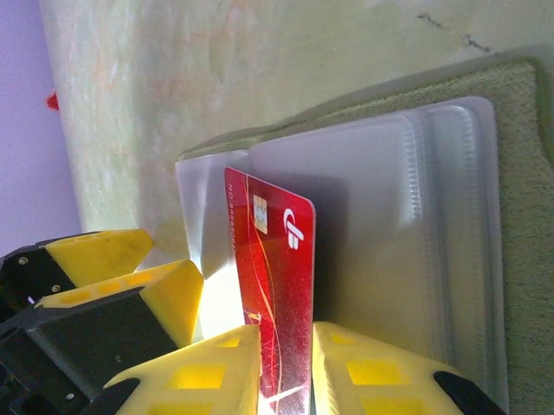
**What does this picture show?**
Yellow and black gripper fingers are around a red bank-style card at an open holder with clear plastic sleeves, which lies on a pale marbled surface.

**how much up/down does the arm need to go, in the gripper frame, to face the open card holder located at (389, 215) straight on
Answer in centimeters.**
up: 3.4 cm

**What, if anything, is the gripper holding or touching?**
A red chip card

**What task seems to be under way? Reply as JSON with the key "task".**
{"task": "putting a card into or taking it out of a clear-sleeved holder"}

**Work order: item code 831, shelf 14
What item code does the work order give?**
The item code is 831.

